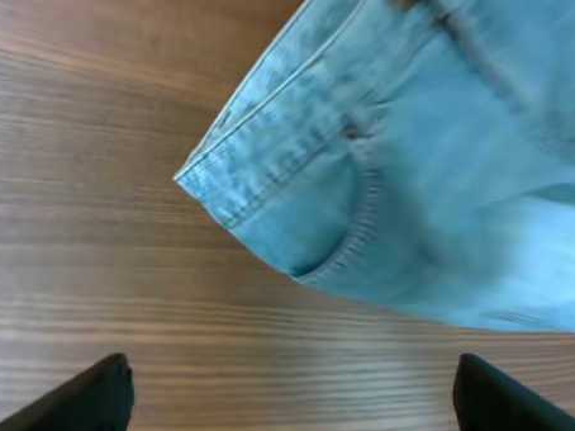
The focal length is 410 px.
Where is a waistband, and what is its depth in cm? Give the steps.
Location: (241, 164)
Opposite edges: (298, 68), (348, 124)
Size in pixels = √((348 − 298)² + (124 − 68)²) = 75 px
Real size ≈ 4.5 cm
Depth = focal length × real size ÷ size in pixels = 410 × 4.5 ÷ 75 = 24.6 cm
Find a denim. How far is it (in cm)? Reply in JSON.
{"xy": [418, 165], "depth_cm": 28.2}
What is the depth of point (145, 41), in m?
0.214
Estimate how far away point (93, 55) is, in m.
0.207
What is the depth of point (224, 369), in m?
0.277
